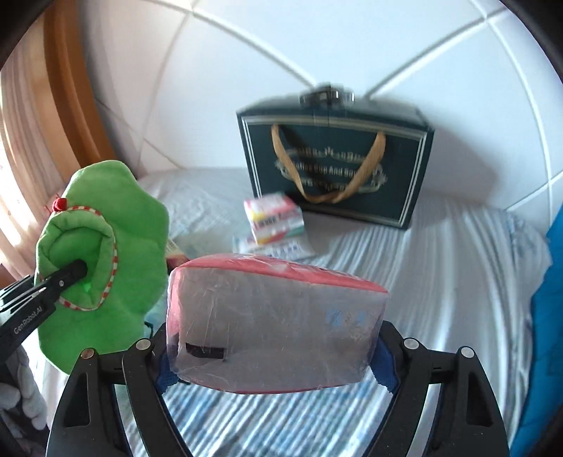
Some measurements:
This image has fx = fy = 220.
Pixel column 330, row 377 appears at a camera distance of 7.5 cm.
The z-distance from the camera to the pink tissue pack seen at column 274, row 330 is 7.2 cm.
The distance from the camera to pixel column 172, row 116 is 45.7 cm.
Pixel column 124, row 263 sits 17.9 cm from the camera.
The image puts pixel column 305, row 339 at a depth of 7.4 cm.
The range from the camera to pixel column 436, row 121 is 28.2 cm.
